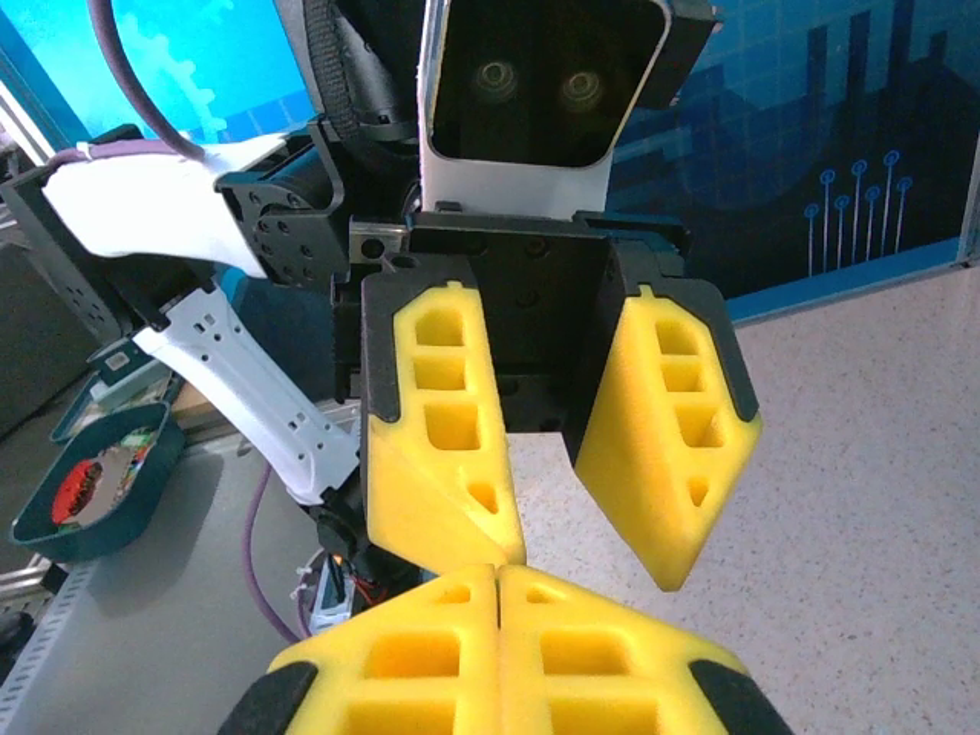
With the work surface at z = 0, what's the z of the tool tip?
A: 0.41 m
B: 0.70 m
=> A
